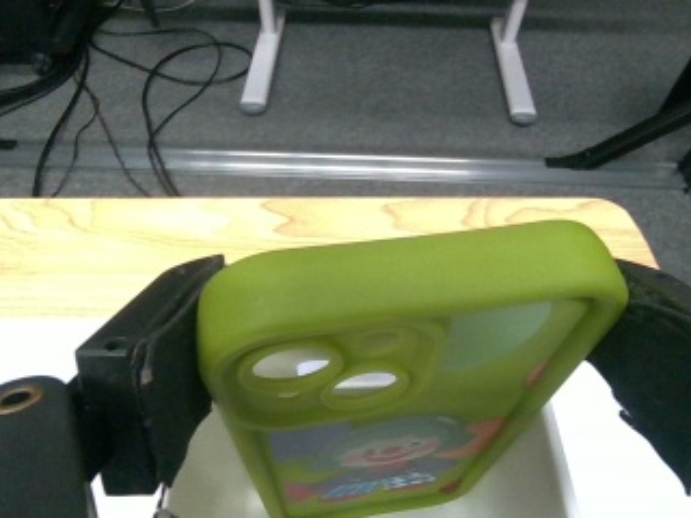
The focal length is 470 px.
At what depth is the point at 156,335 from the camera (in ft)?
0.225

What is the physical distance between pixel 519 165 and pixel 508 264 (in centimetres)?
122.2

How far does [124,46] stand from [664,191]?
1586mm

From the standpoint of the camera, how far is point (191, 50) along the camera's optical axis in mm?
1444

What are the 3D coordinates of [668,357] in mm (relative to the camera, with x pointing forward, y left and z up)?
(73, -52, -16)

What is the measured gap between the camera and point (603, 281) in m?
0.073

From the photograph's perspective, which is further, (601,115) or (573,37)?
(573,37)

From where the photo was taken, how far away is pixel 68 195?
3.721ft

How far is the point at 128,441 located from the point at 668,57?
190.9 cm

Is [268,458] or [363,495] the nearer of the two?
[268,458]

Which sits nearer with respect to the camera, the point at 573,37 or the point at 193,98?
the point at 193,98

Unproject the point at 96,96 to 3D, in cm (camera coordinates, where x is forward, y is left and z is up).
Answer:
(133.3, 70.1, 45.9)

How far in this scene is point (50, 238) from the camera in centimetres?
29.4

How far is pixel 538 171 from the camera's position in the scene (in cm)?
118.3

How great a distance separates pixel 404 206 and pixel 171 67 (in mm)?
1335

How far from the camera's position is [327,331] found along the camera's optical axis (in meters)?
0.070

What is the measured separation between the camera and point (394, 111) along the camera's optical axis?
1.319 m
